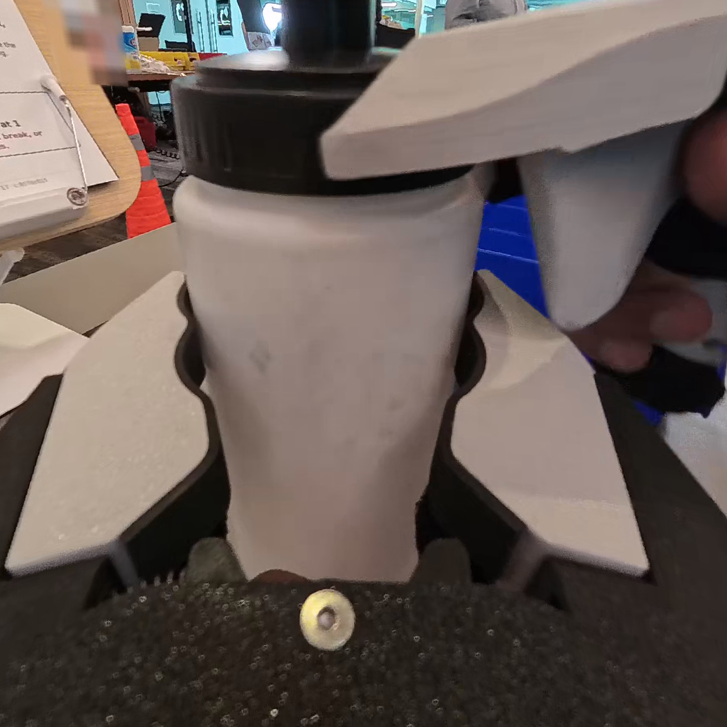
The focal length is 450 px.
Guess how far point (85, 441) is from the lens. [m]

Approximately 0.073m.

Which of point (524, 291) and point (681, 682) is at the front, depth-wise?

Point (681, 682).

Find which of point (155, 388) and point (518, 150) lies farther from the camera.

Point (155, 388).

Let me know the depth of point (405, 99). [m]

Approximately 0.059m.

